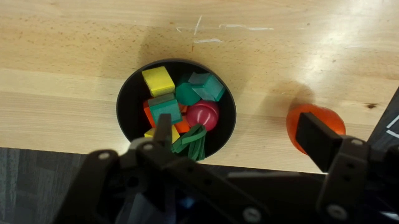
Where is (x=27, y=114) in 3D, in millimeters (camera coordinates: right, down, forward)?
(-311, 2, 413)

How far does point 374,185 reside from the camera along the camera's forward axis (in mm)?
109

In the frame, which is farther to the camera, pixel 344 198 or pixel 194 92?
pixel 194 92

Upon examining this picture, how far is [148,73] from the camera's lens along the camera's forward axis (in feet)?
1.06

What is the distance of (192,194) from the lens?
80 mm

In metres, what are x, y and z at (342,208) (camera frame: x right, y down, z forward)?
(0.043, 0.029, 0.069)

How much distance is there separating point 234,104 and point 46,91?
0.32 m

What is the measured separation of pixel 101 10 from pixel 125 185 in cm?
30.0

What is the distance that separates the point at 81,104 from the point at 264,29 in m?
0.32

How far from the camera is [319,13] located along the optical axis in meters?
0.32

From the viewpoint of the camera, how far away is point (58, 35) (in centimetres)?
34.2

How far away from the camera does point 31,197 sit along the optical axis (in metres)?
1.91

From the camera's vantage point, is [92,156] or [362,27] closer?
[92,156]

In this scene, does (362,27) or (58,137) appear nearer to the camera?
(362,27)

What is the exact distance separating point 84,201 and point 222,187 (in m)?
0.05

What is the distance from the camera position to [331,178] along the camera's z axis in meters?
0.08

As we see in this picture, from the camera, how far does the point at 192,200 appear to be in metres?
0.08
